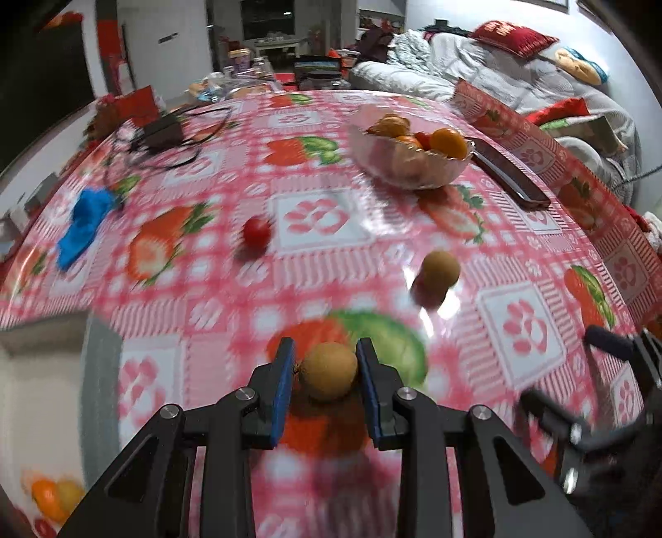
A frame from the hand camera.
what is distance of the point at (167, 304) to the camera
140 mm
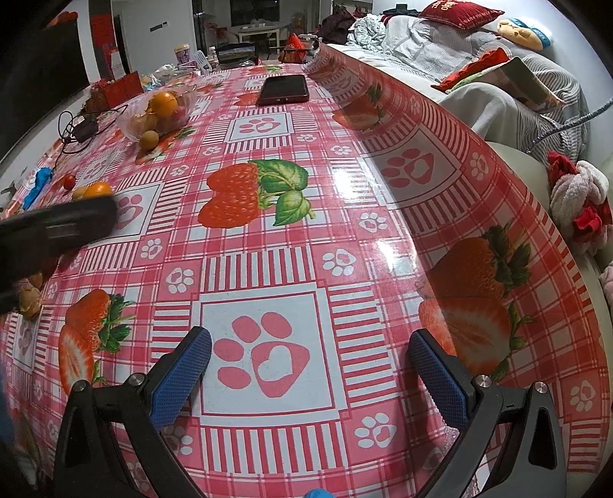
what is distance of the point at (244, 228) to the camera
151 mm
